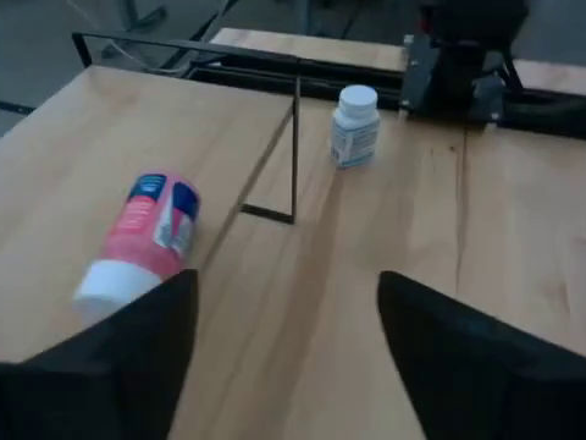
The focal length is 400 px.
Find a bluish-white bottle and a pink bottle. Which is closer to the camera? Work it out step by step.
Bluish-white bottle: at (357, 115), depth ≈ 42.2 cm
Pink bottle: at (150, 236), depth ≈ 17.9 cm
Comparison: 17.9 < 42.2
Closer: pink bottle
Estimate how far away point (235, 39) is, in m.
0.685
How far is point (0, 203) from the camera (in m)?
0.249
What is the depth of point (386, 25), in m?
2.332
